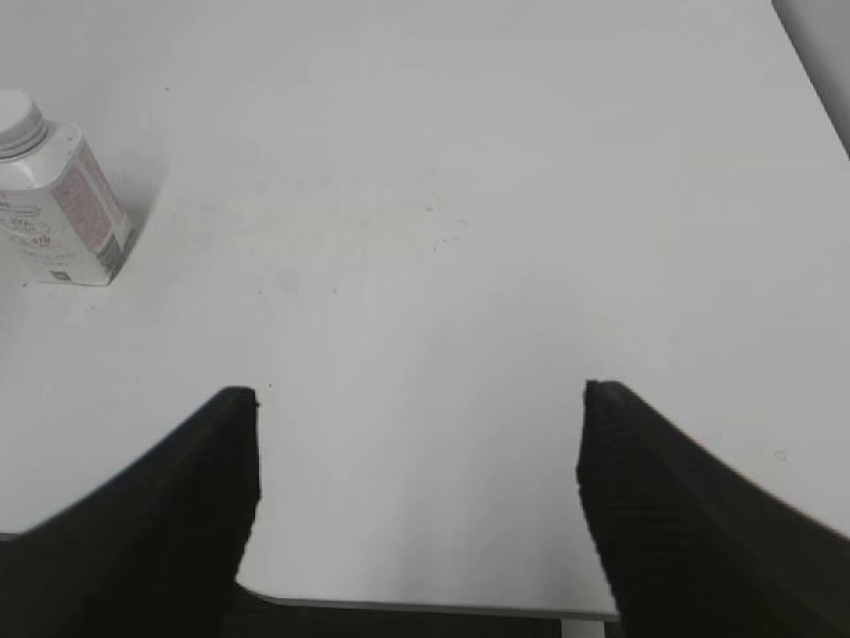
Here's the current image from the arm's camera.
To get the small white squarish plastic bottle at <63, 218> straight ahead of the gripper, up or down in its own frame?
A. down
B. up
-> A.
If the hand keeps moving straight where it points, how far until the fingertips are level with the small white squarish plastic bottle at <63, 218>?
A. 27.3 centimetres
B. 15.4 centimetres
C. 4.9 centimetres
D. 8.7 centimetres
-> A.
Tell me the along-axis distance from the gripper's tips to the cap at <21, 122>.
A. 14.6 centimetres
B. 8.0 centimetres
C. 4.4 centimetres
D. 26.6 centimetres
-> D.
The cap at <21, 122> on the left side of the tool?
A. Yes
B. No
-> A.
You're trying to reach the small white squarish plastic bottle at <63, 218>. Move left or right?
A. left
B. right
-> A.
